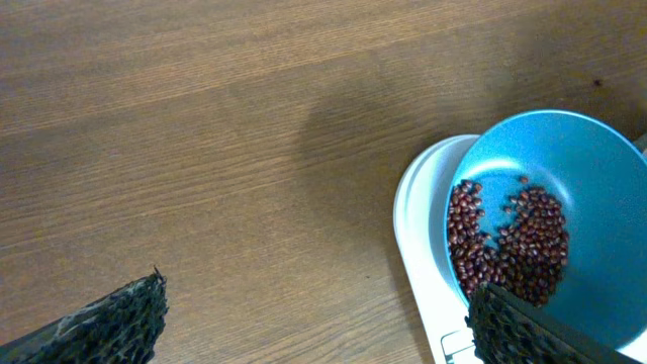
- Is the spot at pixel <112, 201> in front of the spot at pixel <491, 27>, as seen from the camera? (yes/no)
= yes
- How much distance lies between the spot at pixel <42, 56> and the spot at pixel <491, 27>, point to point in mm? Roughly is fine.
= 443
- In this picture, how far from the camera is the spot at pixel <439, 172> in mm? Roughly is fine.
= 281
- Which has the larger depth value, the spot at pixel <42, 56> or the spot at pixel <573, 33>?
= spot at pixel <573, 33>
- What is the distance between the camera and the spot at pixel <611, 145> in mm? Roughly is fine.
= 233
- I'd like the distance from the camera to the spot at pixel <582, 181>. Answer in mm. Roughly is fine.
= 264
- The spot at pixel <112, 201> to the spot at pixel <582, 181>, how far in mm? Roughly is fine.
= 399
